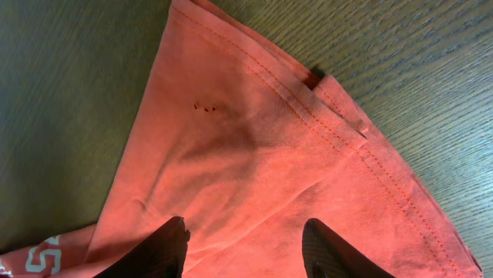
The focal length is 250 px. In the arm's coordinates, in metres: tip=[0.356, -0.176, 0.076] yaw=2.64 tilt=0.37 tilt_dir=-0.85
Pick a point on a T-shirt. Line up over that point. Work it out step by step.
T-shirt: pixel (259, 154)
Going straight down, the gripper lands at: (285, 156)
Gap right in the picture ≈ -0.018 m
Gap up in the picture ≈ -0.002 m
Picture right, in the arm's axes = (cos(yaw), sin(yaw)) = (cos(2.64), sin(2.64)) = (-0.877, 0.481)
Picture up, in the arm's axes = (-sin(yaw), cos(yaw)) = (-0.481, -0.877)
Move = gap right · picture right + gap up · picture up = -0.018 · (-0.877, 0.481) + (-0.002) · (-0.481, -0.877) = (0.017, -0.007) m
New position = tip + move = (0.356, -0.176) + (0.017, -0.007) = (0.373, -0.183) m
Distance to move = √(0.017² + (-0.007)²) = 0.018 m
Lined up before moving (within 0.02 m)? 0.018 < 0.02, so yes
